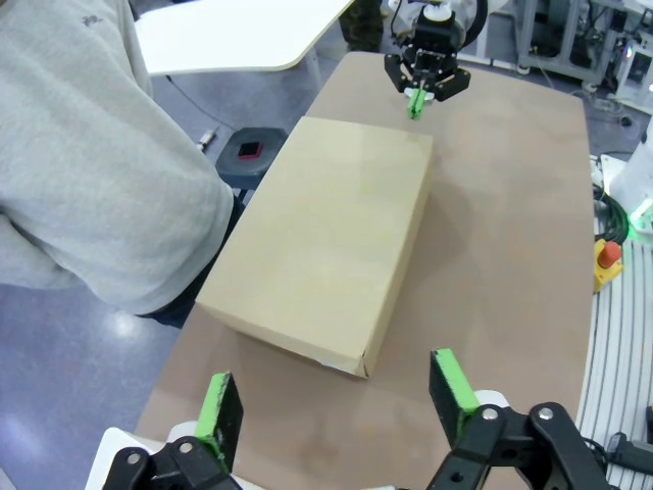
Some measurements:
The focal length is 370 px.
What depth does the camera see the spot at pixel column 288, row 105 at? Answer in m. Leave out the unit. 2.14
Which has the larger depth value, the spot at pixel column 277, row 80 or the box at column 323, row 233? spot at pixel column 277, row 80
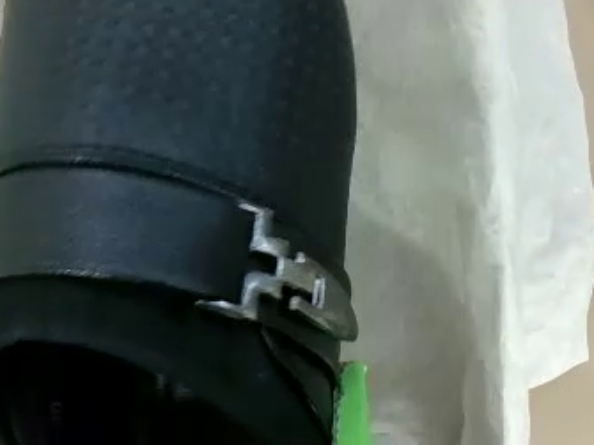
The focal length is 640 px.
What depth does the camera see the white tissue at column 490, row 137 at? Answer in m. Leave out the unit. 0.16
Which has the larger depth value, the spot at pixel column 54, row 293 or the spot at pixel column 518, row 346? spot at pixel column 518, row 346
